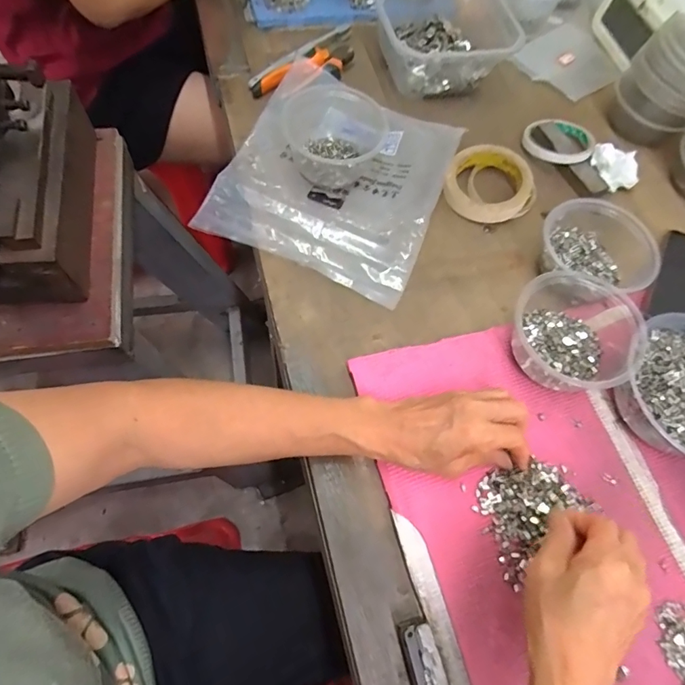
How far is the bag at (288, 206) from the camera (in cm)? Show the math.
Edge pixels: (216, 178), (416, 260)
Actual size ~ 24.5 cm
Apparent size = sqrt((416 - 216)**2 + (260 - 178)**2) = 216 px
Focal length ~ 460 px
Distance from the camera = focal length * actual size / apparent size = 460 * 24.5 / 216 = 52.2 cm
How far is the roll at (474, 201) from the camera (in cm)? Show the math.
Edge pixels: (443, 187), (535, 187)
Actual size ~ 10.9 cm
Apparent size = 535 - 443 = 92 px
Distance from the camera = focal length * actual size / apparent size = 460 * 10.9 / 92 = 54.5 cm
